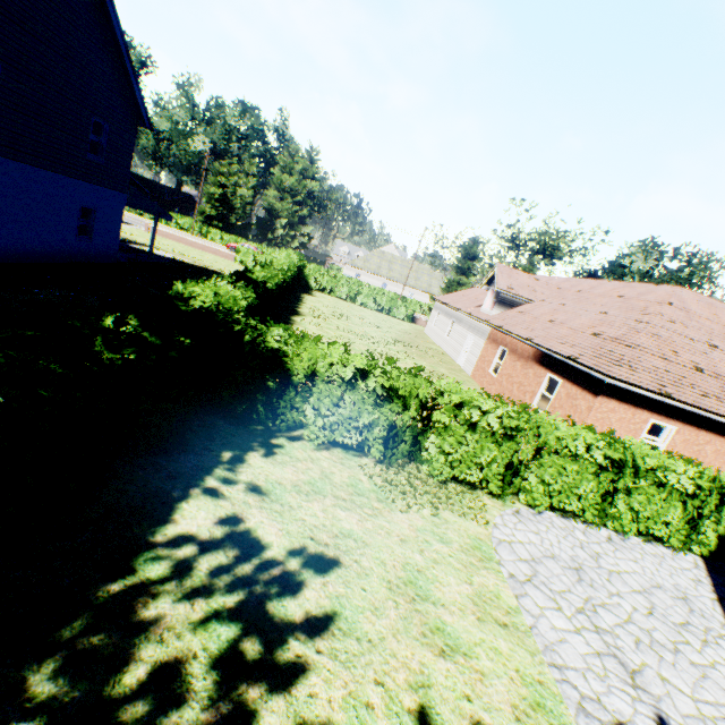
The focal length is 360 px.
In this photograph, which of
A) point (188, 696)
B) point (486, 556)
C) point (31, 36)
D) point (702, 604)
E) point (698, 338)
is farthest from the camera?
point (698, 338)

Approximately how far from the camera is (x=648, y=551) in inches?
350

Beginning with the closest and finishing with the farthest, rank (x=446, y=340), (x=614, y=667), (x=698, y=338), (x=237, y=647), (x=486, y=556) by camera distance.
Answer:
(x=237, y=647), (x=614, y=667), (x=486, y=556), (x=698, y=338), (x=446, y=340)

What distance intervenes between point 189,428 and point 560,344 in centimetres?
1410

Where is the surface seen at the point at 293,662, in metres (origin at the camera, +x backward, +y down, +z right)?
(-3.88, 3.21, -0.73)

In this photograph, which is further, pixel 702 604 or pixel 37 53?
pixel 37 53

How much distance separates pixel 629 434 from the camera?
40.6 feet

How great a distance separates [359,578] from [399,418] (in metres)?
3.62

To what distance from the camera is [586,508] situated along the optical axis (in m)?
8.76

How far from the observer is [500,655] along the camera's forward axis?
15.7ft

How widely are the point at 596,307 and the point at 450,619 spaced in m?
17.2

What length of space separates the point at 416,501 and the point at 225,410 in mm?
4720

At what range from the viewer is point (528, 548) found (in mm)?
7273

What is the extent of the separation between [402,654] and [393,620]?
42 cm

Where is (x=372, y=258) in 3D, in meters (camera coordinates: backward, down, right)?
(-64.94, -18.57, 1.72)

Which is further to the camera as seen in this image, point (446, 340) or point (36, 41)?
point (446, 340)

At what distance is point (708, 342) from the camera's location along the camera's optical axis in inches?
561

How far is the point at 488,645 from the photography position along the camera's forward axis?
4883 mm

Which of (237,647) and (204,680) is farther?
(237,647)

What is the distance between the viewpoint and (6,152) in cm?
1183

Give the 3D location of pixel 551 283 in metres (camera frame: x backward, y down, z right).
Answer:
(-23.28, -5.06, 12.11)

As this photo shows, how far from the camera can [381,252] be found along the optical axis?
66688 millimetres

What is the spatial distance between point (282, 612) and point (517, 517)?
6.01m
